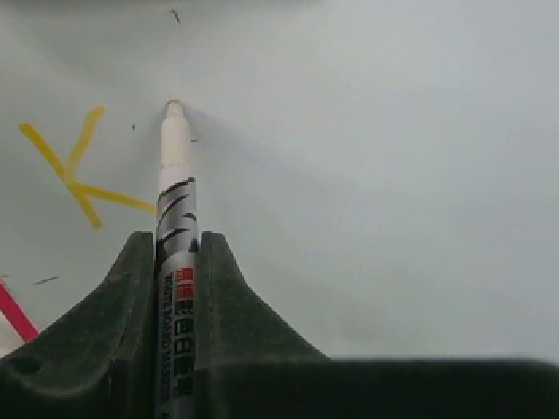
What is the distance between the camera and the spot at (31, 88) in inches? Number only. 6.7
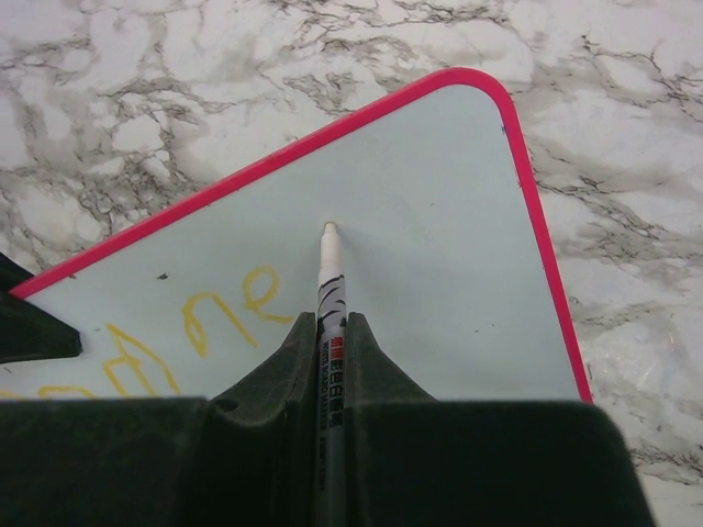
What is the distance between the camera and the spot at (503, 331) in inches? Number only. 8.6
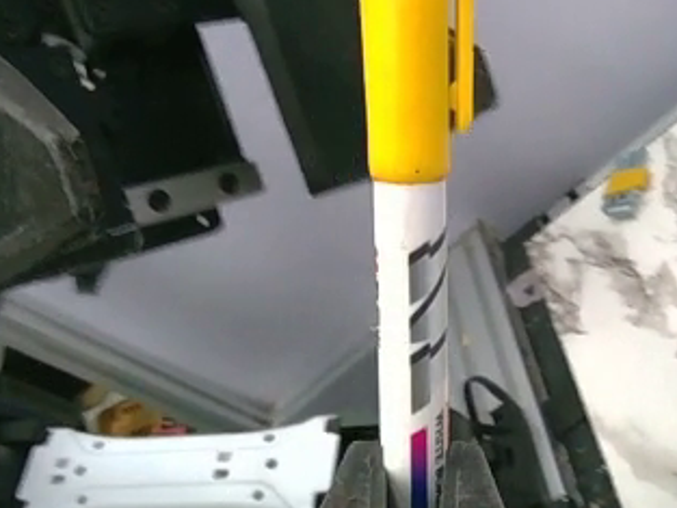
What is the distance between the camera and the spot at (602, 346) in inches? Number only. 21.5
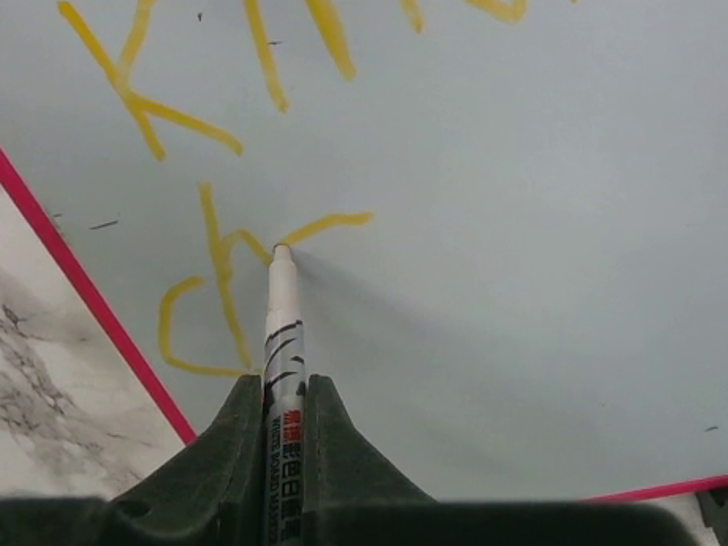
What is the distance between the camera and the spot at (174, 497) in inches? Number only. 3.1
